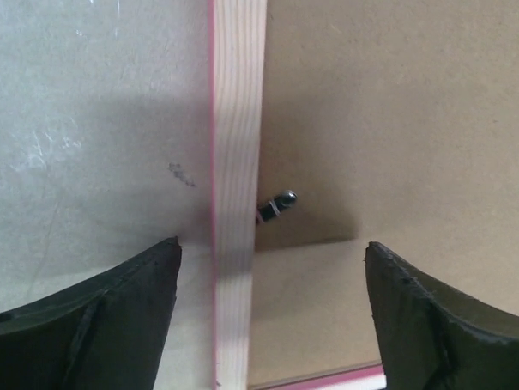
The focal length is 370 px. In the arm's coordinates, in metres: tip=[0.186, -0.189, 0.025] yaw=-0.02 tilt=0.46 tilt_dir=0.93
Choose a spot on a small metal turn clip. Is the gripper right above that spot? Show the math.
Small metal turn clip: pixel (283, 201)
Where the gripper would land: (265, 229)
Error right in the picture ~ 0.008 m
Error up in the picture ~ 0.014 m
Picture right, in the arm's axes = (cos(yaw), sin(yaw)) = (cos(-0.02), sin(-0.02)) = (1.000, -0.020)
Picture up, in the arm's axes = (-sin(yaw), cos(yaw)) = (0.020, 1.000)
Move = error right * picture right + error up * picture up = 0.008 * (1.000, -0.020) + 0.014 * (0.020, 1.000) = (0.008, 0.014) m
Target = tip + move = (0.186, -0.189) + (0.008, 0.014) = (0.194, -0.175) m
Length of the move = sqrt(0.008**2 + 0.014**2) = 0.016 m
Lined up (within 0.02 m)? 0.016 < 0.02, so yes
